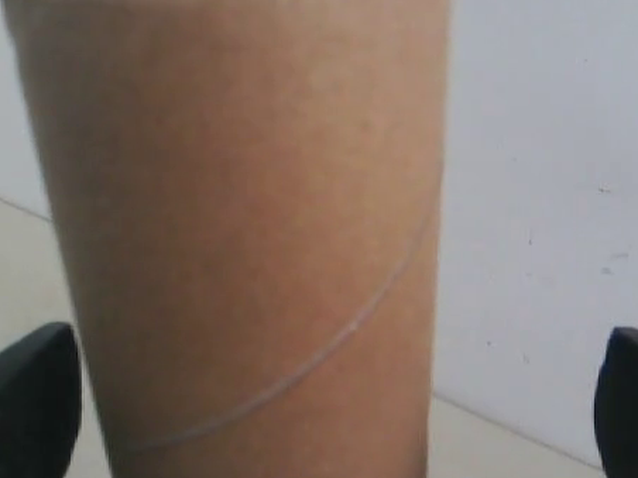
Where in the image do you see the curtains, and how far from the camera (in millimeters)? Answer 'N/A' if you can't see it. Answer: N/A
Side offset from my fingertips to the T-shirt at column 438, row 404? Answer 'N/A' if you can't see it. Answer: N/A
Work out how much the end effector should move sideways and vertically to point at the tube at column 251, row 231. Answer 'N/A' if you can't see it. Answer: Shift 9 millimeters left and 45 millimeters up.
